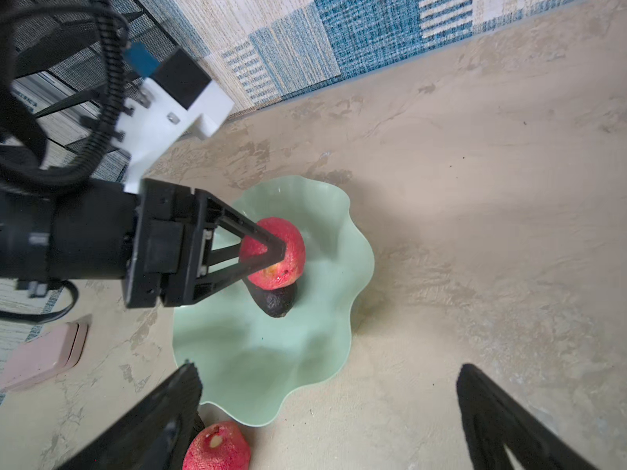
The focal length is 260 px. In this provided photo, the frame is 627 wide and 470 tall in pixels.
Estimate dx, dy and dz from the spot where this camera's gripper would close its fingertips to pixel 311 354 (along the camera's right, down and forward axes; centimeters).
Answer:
(-0.6, 5.7, 15.9)

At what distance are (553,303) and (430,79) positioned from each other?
0.30 metres

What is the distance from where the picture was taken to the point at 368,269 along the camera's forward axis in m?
0.22

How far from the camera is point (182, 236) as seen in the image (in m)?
0.16

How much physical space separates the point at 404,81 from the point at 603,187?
10.54 inches

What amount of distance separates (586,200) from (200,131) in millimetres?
318

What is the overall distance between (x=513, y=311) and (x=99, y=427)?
20.04 inches

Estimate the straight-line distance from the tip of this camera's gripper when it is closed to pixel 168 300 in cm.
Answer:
10.8

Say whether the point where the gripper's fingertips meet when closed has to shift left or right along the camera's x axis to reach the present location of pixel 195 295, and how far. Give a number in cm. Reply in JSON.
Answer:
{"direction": "left", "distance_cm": 7.7}

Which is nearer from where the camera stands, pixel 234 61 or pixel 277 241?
pixel 277 241

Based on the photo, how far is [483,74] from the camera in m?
0.32

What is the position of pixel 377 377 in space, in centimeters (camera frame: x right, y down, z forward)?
(5.8, 12.0, 23.5)

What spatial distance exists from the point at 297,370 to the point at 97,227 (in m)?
0.18

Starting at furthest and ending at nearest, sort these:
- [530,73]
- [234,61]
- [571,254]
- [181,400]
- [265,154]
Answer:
[234,61] > [265,154] > [530,73] > [571,254] > [181,400]

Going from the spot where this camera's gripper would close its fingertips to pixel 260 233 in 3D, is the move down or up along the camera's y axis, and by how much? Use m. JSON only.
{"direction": "up", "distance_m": 0.050}

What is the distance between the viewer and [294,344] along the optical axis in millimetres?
283

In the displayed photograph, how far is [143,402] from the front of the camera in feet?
0.25

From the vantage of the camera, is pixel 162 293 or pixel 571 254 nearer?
pixel 162 293

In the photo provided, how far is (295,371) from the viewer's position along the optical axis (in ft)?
0.78

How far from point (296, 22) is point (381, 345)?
18.16 inches

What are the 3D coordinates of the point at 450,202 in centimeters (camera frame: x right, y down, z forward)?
(14.5, -3.2, 27.0)

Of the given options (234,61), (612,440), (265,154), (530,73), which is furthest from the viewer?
(234,61)

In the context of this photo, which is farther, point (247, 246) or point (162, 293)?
point (247, 246)

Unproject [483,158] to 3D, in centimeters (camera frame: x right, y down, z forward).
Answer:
(18.4, -7.8, 27.4)

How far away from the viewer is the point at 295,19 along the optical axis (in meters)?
0.42

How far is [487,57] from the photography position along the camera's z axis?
32.8 cm

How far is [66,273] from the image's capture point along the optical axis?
149 millimetres
